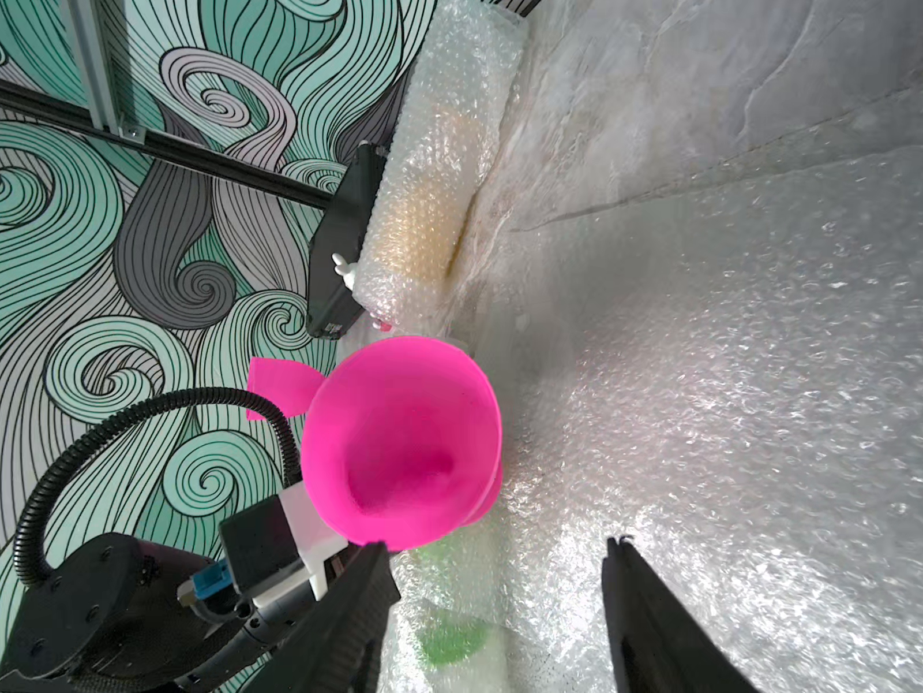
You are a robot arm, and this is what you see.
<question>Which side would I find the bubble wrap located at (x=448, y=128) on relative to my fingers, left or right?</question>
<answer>left</answer>
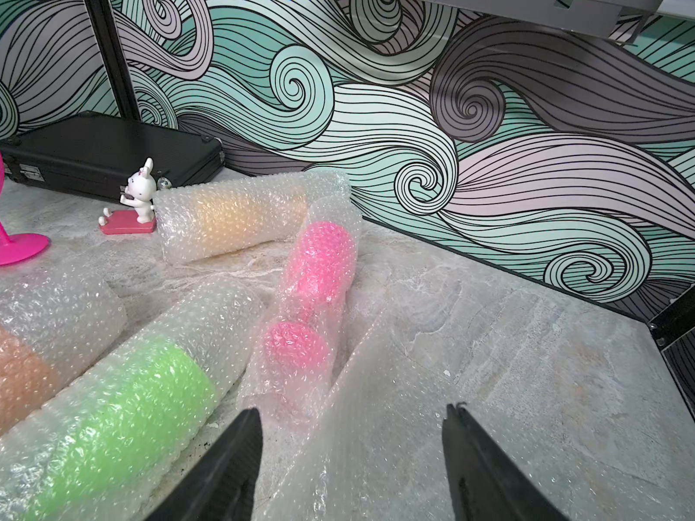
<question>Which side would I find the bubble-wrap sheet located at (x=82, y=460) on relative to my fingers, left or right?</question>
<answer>left</answer>
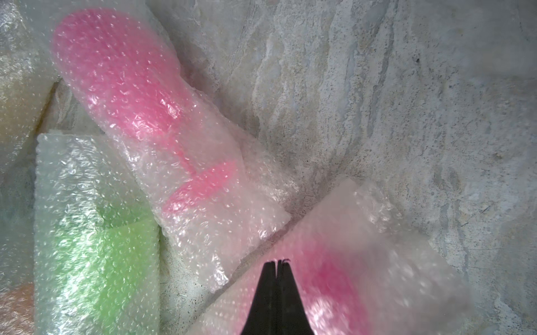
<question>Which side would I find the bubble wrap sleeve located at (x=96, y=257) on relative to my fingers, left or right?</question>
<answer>left</answer>
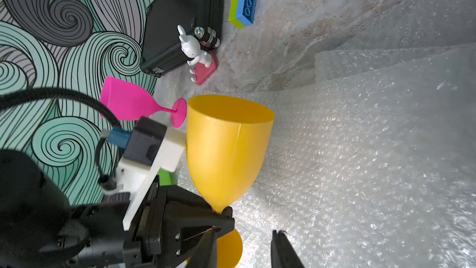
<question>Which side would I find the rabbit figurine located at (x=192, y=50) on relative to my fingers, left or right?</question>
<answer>left</answer>
